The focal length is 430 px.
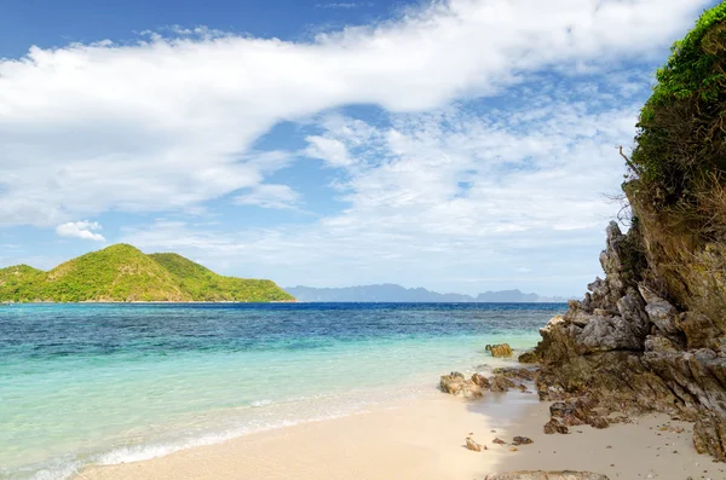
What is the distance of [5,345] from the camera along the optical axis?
104 ft

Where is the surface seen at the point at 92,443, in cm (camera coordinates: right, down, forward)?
(-673, 506, 1071)

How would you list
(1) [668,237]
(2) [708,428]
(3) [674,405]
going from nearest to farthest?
1. (2) [708,428]
2. (3) [674,405]
3. (1) [668,237]

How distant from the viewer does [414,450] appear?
33.8 feet

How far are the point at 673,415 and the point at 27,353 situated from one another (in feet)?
108

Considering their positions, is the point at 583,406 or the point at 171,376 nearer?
the point at 583,406

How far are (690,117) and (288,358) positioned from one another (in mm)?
21302

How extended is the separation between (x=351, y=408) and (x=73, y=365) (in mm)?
16363

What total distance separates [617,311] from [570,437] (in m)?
9.06

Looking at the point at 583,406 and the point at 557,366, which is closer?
the point at 583,406

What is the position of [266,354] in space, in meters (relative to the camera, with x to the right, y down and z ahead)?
(-5.89, 7.04, 26.34)

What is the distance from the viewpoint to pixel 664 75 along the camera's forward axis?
14.7 m

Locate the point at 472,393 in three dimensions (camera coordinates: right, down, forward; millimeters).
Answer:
(3993, 5604, 15695)

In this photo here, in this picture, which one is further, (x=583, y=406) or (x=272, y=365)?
(x=272, y=365)

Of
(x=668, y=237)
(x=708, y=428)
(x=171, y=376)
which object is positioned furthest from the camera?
(x=171, y=376)

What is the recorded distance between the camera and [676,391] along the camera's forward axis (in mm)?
11812

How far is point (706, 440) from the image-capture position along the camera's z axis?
8305mm

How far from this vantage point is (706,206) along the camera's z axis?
1151cm

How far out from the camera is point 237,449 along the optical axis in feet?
33.8

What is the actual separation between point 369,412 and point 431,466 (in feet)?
14.7

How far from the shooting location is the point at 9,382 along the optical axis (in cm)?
1783

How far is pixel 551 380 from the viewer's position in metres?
17.0

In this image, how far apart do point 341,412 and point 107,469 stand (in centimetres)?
647
